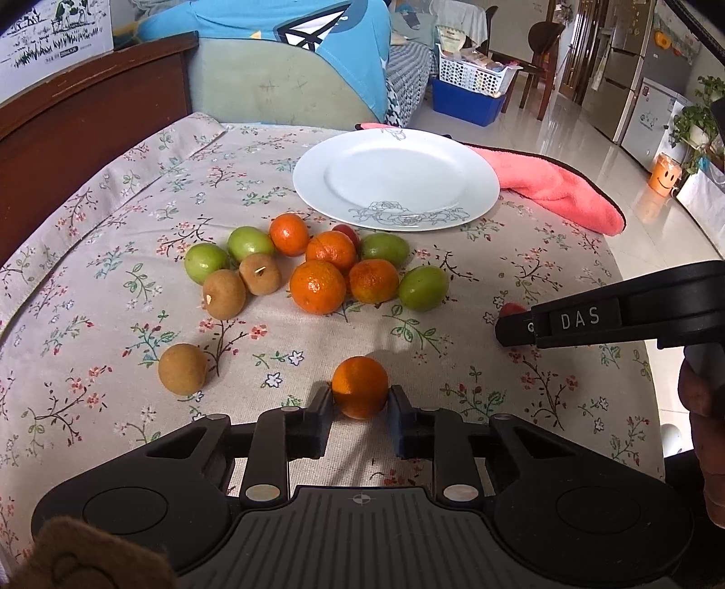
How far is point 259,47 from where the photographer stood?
368mm

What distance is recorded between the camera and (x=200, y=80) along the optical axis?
41.1cm

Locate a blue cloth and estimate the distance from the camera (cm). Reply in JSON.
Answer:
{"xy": [351, 56], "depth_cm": 37.0}

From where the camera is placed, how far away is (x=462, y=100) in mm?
1516

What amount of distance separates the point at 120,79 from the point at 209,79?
7.10 inches

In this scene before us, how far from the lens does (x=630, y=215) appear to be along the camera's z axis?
3.864ft

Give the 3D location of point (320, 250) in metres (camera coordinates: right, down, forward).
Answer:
(-0.027, -0.041, 0.216)

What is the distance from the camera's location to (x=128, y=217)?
28.1 cm

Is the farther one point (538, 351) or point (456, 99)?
point (456, 99)

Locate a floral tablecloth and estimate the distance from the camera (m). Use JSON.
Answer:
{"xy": [499, 385], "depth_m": 0.190}

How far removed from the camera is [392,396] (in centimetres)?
13.3

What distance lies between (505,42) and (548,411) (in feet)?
13.20

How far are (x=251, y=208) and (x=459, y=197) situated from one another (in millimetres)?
196

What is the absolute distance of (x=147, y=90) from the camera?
0.32m

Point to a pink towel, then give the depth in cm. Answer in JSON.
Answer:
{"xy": [552, 185], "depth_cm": 32.8}

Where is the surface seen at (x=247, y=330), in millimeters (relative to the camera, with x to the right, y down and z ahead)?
(-72, 10, 203)

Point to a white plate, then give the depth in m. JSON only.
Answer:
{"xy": [393, 181], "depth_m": 0.325}

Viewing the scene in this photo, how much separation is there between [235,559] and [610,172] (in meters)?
2.30

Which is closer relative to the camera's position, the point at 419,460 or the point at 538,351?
the point at 419,460

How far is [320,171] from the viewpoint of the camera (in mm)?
328

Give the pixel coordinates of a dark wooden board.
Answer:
[91,99]

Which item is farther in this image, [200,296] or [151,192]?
[151,192]
